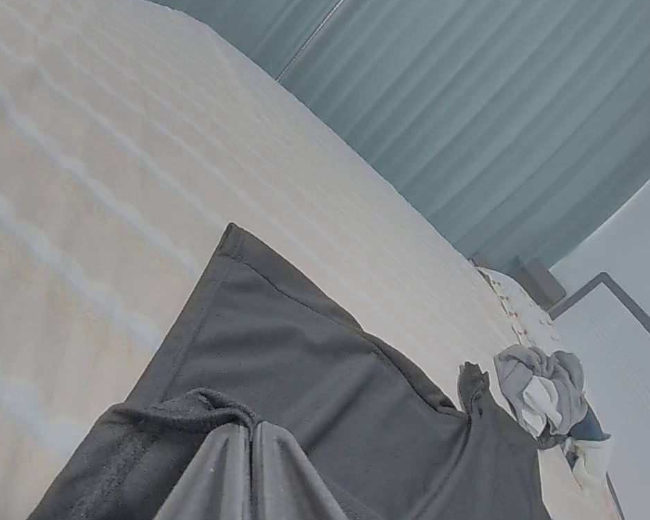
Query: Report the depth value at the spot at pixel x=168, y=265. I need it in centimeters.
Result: 23.7 cm
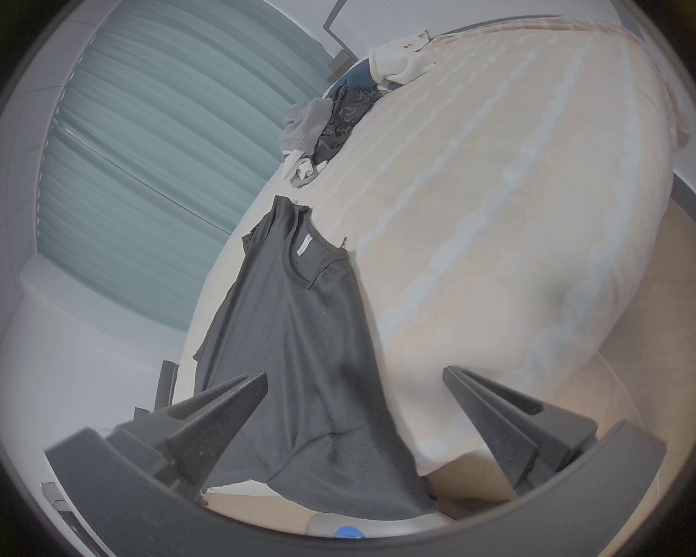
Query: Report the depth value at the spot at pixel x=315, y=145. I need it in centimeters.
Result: 35.5 cm
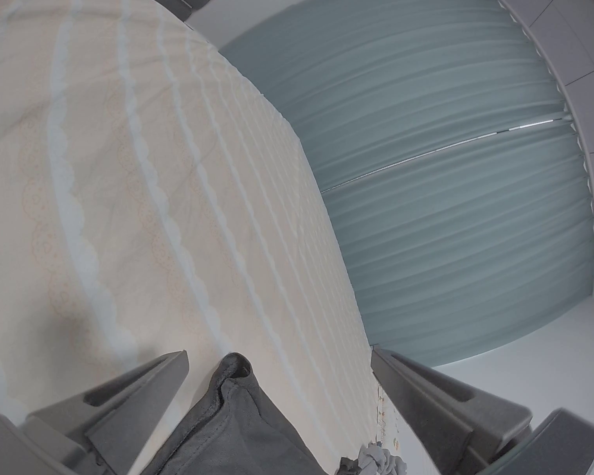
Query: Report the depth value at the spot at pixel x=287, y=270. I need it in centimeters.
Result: 35.6 cm
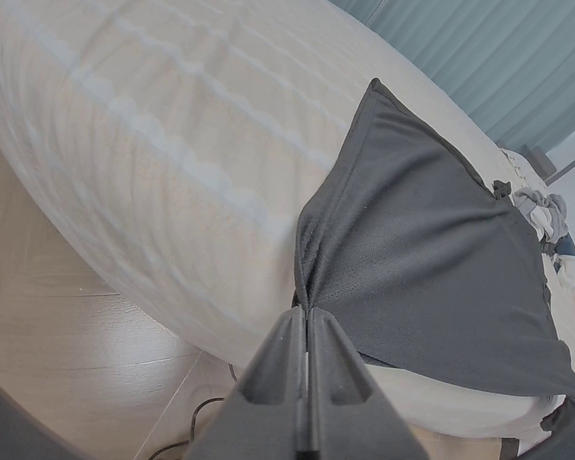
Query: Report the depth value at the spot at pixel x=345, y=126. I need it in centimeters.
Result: 23.1 cm
